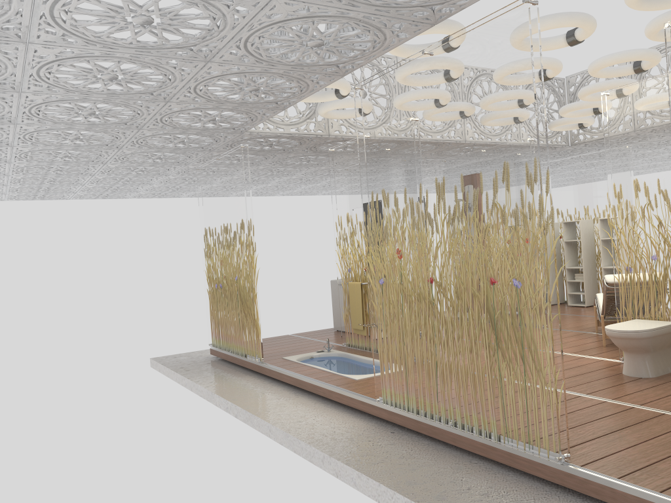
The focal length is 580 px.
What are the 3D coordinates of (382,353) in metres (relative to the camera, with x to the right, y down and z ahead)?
(0.37, 0.82, 4.64)

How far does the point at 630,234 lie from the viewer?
5.42 m

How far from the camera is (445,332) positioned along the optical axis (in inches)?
156

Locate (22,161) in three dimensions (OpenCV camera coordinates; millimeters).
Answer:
(-4290, -1235, 7967)

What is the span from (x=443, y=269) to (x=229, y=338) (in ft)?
14.6

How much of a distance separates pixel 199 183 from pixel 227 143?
3.10 ft

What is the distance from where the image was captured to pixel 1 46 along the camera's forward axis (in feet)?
12.7

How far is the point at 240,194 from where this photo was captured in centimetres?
704

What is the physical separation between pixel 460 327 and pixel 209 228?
16.6 ft

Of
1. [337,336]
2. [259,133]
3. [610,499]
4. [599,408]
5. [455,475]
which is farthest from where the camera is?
[337,336]

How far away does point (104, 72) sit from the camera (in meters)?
4.54

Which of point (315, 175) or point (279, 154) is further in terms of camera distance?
point (315, 175)

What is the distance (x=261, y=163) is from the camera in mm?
9648

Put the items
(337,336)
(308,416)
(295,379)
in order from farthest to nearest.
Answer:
(337,336), (295,379), (308,416)

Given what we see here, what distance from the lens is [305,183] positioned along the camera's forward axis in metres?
13.0

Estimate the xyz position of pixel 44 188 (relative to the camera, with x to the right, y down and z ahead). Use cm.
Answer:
(-538, -117, 1074)

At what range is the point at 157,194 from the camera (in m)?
13.0

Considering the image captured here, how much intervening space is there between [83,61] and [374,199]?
2.40 meters

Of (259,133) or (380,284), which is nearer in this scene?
(380,284)

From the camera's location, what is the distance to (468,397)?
12.5ft

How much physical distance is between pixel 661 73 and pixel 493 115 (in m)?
6.99

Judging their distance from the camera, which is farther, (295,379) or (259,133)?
(259,133)

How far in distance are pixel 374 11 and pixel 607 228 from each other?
7.27 m
